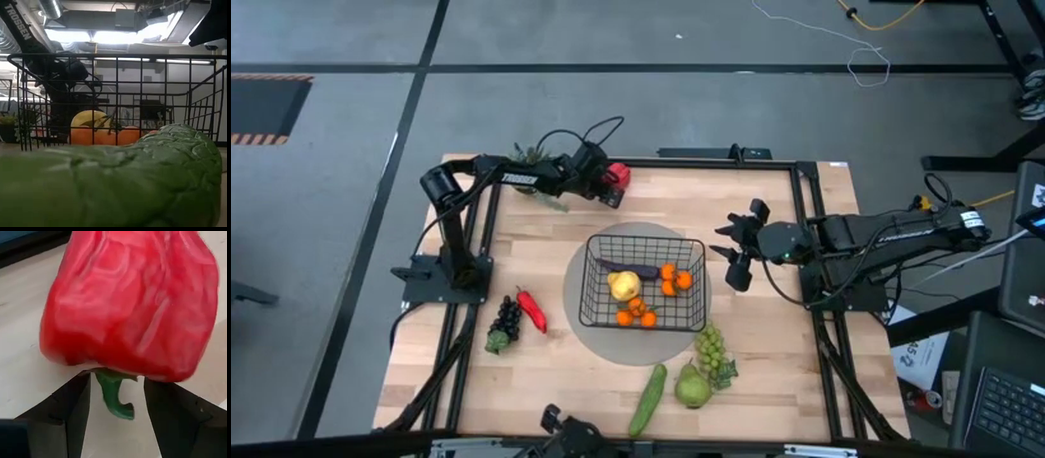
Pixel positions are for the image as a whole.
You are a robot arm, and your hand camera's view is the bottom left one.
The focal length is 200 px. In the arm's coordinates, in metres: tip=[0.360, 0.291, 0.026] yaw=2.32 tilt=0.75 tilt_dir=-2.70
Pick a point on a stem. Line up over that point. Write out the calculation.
Stem: pixel (113, 411)
Going straight down, the gripper lands at: (118, 382)
Error right in the picture ≈ 0.002 m
Error up in the picture ≈ -0.014 m
Picture right, in the arm's axes = (cos(yaw), sin(yaw)) = (cos(2.32), sin(2.32)) = (-0.681, 0.732)
Picture up, in the arm's axes = (-sin(yaw), cos(yaw)) = (-0.732, -0.681)
Move = error right × picture right + error up × picture up = 0.002 × (-0.681, 0.732) + (-0.014) × (-0.732, -0.681) = (0.009, 0.011) m
New position = tip + move = (0.360, 0.291) + (0.009, 0.011) = (0.369, 0.302) m
Distance to move = √(0.009² + 0.011²) = 0.014 m
Already lined up (within 0.02 m)? 0.014 < 0.02, so yes
